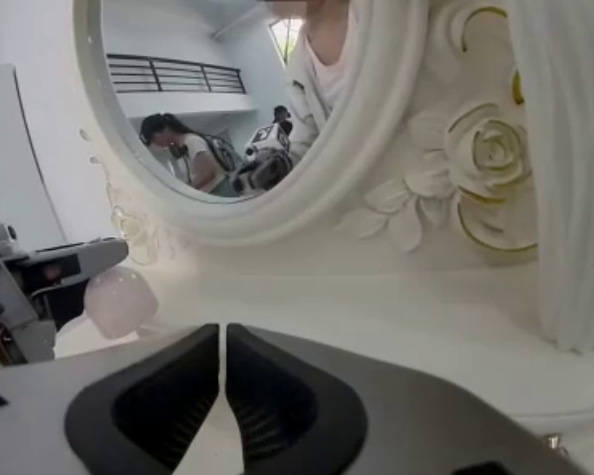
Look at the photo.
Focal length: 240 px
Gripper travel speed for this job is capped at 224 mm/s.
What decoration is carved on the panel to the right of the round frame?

It has a raised rose with leaves, touched with gold.

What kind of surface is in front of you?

A smooth white tabletop

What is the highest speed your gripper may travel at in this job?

224 mm/s

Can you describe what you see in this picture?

My dark gripper jaws are over a white vanity with an ornate mirror reflecting people and equipment, with a pale pink rounded object to the left.

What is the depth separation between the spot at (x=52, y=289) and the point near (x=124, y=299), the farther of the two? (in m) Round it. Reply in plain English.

Estimated 0.06 metres.

